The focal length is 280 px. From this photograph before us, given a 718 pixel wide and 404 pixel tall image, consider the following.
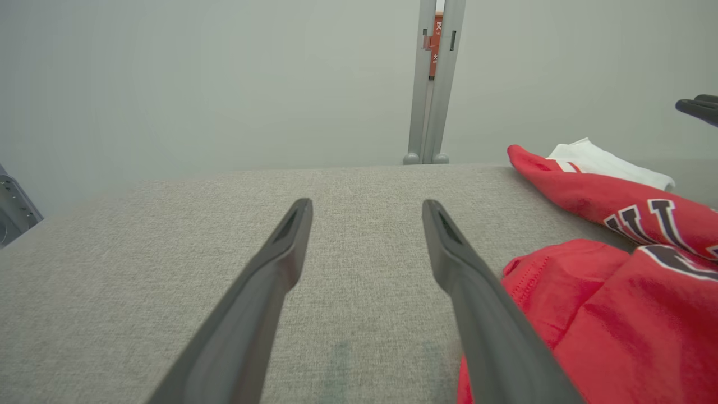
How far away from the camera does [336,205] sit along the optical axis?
262 millimetres

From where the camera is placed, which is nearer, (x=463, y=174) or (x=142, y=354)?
(x=142, y=354)

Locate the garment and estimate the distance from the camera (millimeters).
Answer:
[606,315], 128 millimeters

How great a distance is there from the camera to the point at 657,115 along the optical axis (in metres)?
0.625

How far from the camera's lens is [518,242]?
0.214 metres

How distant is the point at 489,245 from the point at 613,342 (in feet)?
0.311

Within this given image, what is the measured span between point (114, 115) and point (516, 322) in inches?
30.86

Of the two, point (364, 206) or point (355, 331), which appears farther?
point (364, 206)

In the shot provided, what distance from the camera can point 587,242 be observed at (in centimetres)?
18.2

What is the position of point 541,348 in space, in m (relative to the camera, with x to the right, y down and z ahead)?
(0.038, 0.033, 0.056)

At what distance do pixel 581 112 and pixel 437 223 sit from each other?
731 mm

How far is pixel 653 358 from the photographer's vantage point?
0.377 ft

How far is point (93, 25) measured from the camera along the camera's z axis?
1.567 ft

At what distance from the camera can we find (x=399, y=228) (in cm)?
22.9

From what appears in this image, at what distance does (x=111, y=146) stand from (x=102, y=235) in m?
0.521

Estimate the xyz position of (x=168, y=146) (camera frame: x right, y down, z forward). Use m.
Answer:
(-0.440, -0.103, 0.615)

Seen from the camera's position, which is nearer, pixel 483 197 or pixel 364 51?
pixel 483 197

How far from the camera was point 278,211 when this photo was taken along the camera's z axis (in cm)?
25.6
